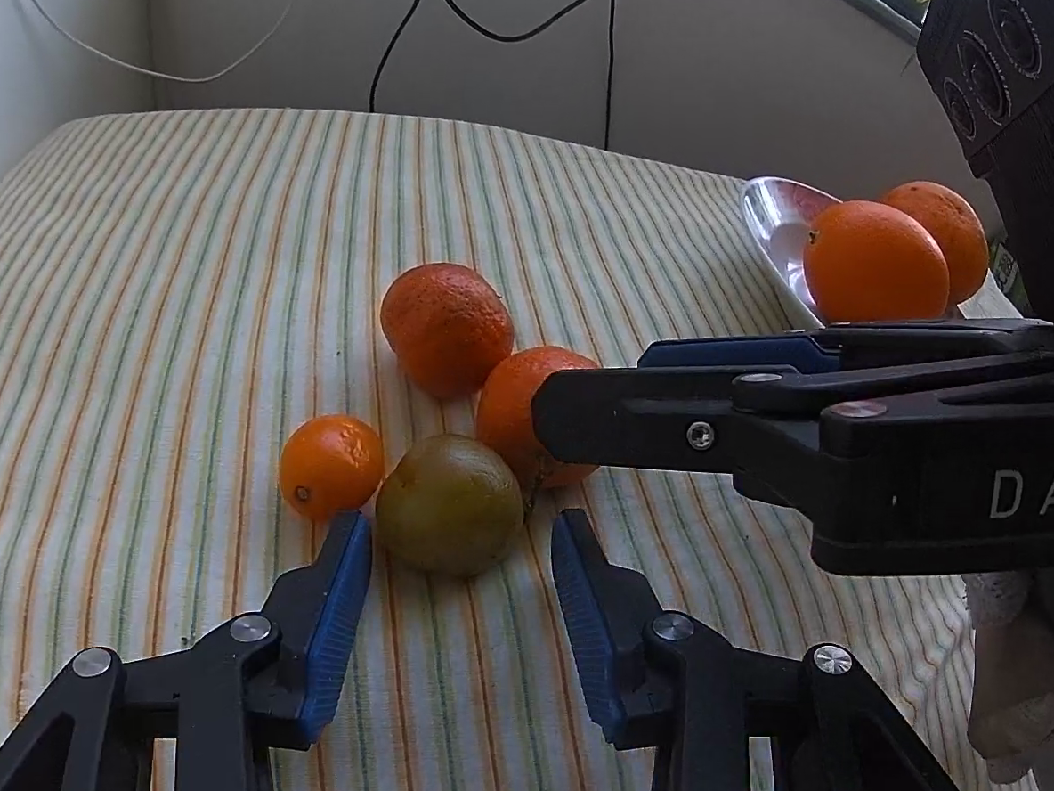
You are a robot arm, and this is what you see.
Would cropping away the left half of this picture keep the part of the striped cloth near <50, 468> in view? no
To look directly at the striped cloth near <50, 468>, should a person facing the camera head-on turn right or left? right
